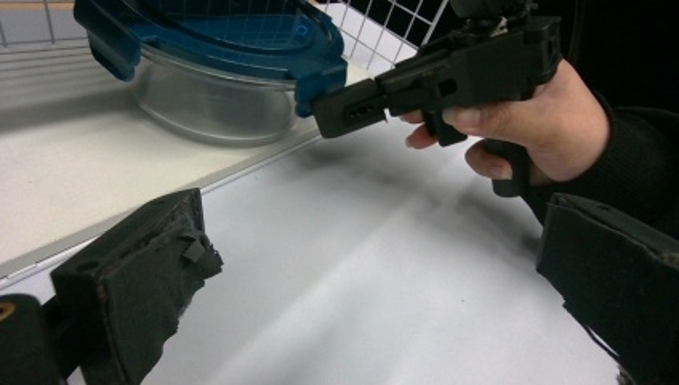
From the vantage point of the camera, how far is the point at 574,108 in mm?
199

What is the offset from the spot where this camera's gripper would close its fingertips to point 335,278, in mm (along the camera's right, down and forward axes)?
(-12, 43, 91)

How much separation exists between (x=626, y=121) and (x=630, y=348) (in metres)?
0.209

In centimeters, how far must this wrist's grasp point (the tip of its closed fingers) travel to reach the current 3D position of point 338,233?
11.8

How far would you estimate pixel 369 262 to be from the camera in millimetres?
222

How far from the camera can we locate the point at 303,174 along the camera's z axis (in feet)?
0.848

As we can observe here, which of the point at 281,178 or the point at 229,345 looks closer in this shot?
the point at 229,345

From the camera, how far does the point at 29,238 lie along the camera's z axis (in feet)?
0.486

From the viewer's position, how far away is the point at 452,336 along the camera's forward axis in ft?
0.669

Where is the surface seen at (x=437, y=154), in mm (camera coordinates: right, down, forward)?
(97, -38, 345)

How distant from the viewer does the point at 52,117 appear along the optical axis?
0.195m

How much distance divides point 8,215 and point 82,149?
0.050 meters

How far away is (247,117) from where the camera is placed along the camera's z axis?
0.749 feet

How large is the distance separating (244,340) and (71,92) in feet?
0.611

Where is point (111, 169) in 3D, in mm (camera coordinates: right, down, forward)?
(-123, -13, 186)

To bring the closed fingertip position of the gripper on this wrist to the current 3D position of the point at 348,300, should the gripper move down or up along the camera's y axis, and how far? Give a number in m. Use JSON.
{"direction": "down", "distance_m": 0.054}

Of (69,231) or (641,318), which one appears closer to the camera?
(641,318)

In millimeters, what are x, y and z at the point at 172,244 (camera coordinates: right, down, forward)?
(-33, 10, 68)

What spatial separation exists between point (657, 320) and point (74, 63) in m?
0.312

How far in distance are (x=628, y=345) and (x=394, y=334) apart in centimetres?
13.4

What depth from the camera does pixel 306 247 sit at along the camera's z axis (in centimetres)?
21.3

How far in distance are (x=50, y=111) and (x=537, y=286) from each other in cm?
34.1

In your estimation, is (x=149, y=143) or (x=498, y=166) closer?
(x=149, y=143)

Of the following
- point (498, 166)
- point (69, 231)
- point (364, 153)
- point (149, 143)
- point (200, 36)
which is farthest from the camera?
point (364, 153)

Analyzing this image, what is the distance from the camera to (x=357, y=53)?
1.463 feet

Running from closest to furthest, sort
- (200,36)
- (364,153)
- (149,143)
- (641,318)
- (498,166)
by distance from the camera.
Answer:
(641,318) < (200,36) < (149,143) < (498,166) < (364,153)

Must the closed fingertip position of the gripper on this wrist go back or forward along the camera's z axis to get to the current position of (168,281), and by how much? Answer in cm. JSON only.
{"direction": "back", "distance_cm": 4.6}
